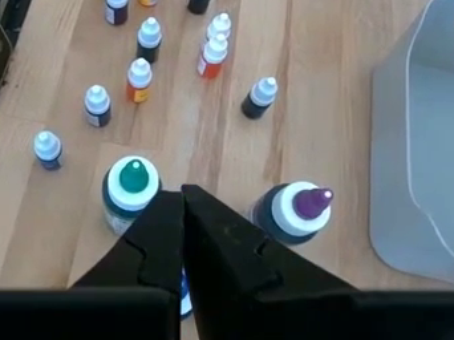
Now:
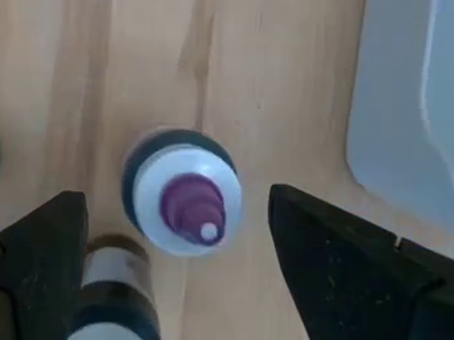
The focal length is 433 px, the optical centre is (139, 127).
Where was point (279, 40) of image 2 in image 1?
[322, 166]
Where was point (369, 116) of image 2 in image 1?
[382, 209]
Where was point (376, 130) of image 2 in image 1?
[387, 214]
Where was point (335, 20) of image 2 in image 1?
[353, 158]
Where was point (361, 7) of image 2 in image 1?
[368, 152]
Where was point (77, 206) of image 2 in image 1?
on the gripper
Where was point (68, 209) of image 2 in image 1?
on the gripper
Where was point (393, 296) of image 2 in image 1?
on the gripper
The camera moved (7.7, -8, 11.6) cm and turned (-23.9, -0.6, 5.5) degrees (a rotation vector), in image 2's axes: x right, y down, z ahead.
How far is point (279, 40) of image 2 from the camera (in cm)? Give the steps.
Same point in image 1: (322, 166)
Lens distortion: small
With the camera's turn undone = (322, 166) rotated by (23.9, 0.6, -5.5) degrees = (333, -40)
Disparity in y = -40 - 40 = -80 px
Pixels from centre = -40 - 127 = -167 px
Depth = (focal length × move down - pixels from centre × move ahead) / disparity = (433 × (-8) - (-167) × 11.6) / (-80) = (-3464 - (-1937.2)) / (-80) = -1526.8 / (-80) = 19.1 cm
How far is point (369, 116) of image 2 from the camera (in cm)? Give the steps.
Same point in image 1: (382, 209)
Lens distortion: small
With the camera's turn undone = (382, 209) rotated by (23.9, 0.6, -5.5) degrees = (391, 1)
Disparity in y = 1 - 116 = -115 px
Pixels from centre = 1 - 127 = -126 px
Depth = (focal length × move down - pixels from centre × move ahead) / disparity = (433 × (-8) - (-126) × 11.6) / (-115) = (-3464 - (-1461.6)) / (-115) = -2002.4 / (-115) = 17.4 cm
